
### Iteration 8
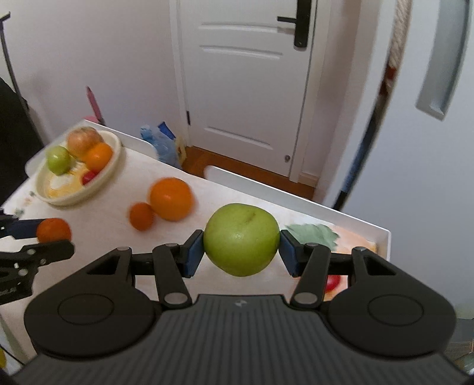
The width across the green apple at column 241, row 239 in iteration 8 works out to 4.4cm.

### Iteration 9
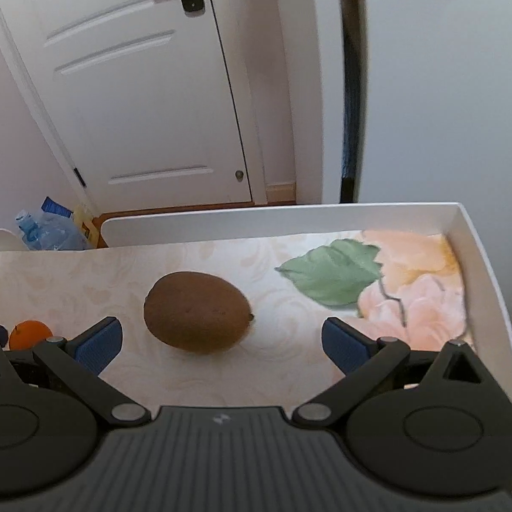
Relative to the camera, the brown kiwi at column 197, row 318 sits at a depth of 17.1cm.
